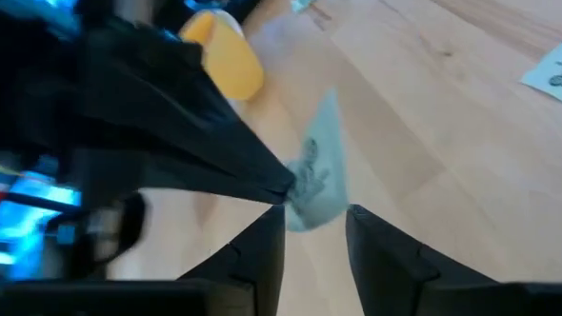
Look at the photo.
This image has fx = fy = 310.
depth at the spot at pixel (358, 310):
23.6 centimeters
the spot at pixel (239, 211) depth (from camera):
37.6 centimeters
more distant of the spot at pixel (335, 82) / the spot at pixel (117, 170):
The spot at pixel (335, 82)
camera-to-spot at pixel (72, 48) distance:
12.1 centimeters
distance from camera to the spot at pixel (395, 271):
7.2 centimeters
